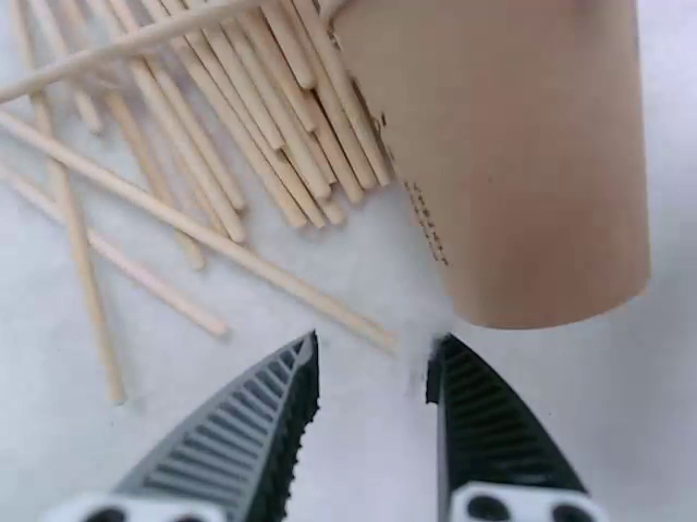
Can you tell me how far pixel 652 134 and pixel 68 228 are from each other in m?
0.202

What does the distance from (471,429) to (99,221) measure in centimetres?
15.2

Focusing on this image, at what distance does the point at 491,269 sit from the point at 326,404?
89 millimetres

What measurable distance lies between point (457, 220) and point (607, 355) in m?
0.086

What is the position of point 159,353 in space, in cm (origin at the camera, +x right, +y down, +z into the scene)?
(-7.2, 3.5, 18.7)

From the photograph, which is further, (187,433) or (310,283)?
(310,283)

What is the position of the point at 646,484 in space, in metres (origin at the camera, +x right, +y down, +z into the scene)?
(0.104, 0.078, 0.173)

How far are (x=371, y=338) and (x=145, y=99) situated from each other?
114 mm

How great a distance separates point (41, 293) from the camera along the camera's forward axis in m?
0.189

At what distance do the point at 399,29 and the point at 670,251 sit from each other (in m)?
0.119

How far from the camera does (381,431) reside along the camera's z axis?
18.1 centimetres

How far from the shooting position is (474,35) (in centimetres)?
9.7

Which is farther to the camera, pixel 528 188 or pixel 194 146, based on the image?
pixel 194 146

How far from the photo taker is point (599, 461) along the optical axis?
0.173 m

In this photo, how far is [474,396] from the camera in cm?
10.3

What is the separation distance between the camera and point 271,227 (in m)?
0.174

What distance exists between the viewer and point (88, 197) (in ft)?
0.591

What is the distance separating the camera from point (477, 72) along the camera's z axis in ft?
0.331

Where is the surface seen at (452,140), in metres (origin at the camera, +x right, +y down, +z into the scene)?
(0.023, -0.027, 0.111)

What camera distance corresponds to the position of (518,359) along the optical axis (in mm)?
171
